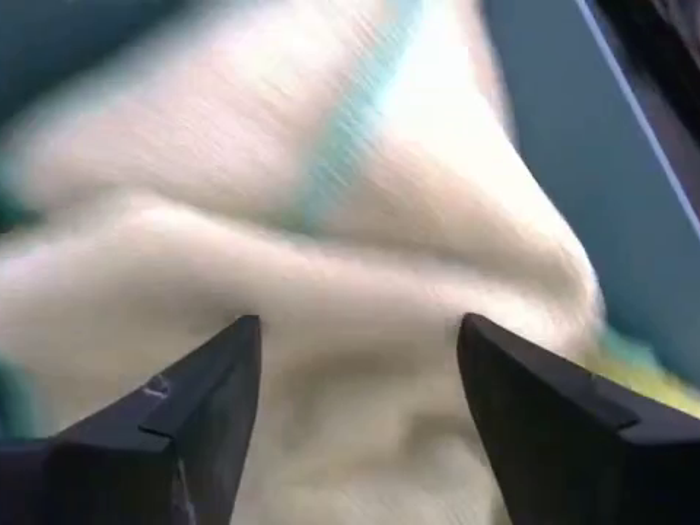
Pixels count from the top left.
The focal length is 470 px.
Compute the depth of the pale green towels at (298, 292) in camera coordinates.
[a] 11 centimetres
[b] 6 centimetres
a
Compute the depth of the point at (113, 201) in camera coordinates.
[a] 10 centimetres
[b] 23 centimetres
[c] 5 centimetres
a
Compute the depth of the point at (388, 114) in camera coordinates.
[a] 16 centimetres
[b] 11 centimetres
[c] 8 centimetres
b
Compute the depth of the point at (366, 239) in camera coordinates.
[a] 12 centimetres
[b] 8 centimetres
a
Compute the depth of the point at (461, 131) in camera coordinates.
[a] 2 centimetres
[b] 3 centimetres
[c] 12 centimetres
[d] 6 centimetres
c
Compute the depth of the point at (123, 286) in camera coordinates.
[a] 10 centimetres
[b] 16 centimetres
a
How far from the camera would you say the point at (458, 290) is?
[a] 3 centimetres
[b] 11 centimetres
[c] 6 centimetres
b
does the point at (280, 477) exceed 20 centimetres in distance from the camera
[a] Yes
[b] No
b
